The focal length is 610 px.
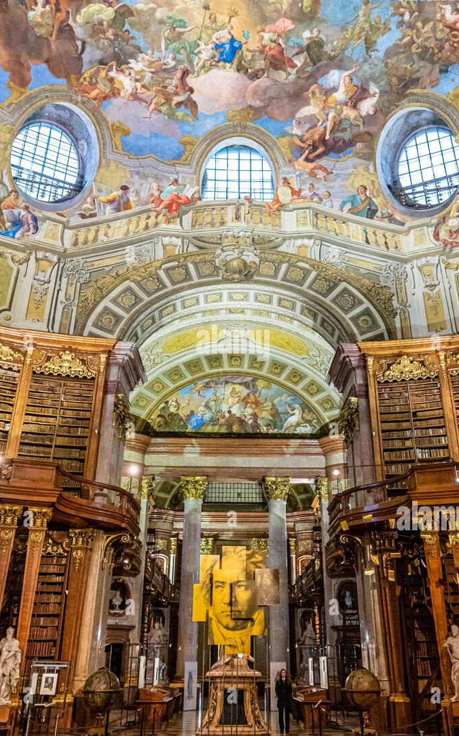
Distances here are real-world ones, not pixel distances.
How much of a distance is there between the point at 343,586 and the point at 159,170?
1495 cm

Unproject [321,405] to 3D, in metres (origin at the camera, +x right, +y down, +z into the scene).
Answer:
(3.44, 1.41, 22.61)

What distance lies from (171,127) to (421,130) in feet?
23.9

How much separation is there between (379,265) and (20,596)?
12.5 m

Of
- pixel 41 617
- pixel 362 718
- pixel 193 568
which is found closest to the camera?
pixel 362 718

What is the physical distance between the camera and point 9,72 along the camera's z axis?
51.3 feet

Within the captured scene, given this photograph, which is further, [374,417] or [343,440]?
[343,440]

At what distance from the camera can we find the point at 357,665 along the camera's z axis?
19.1 meters

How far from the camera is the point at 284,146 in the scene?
59.3ft

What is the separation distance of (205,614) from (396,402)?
9687 mm

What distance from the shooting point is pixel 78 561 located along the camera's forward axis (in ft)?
46.0

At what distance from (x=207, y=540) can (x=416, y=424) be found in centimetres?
1504

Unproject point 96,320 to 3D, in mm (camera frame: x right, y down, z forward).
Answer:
(-3694, -1332, 16910)

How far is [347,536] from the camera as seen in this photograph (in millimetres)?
14722

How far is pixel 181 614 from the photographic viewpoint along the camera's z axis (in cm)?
2046

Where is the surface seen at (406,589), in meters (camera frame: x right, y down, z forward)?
(4.00, 4.99, 13.62)

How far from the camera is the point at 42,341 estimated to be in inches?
628

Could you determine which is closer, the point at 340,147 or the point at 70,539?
the point at 70,539

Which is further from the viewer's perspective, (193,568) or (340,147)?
(193,568)

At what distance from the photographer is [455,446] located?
572 inches

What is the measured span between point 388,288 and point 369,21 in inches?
283

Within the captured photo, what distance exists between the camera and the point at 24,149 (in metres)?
17.0

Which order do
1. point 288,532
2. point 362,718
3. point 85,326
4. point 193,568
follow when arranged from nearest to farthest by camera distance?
point 362,718, point 85,326, point 193,568, point 288,532
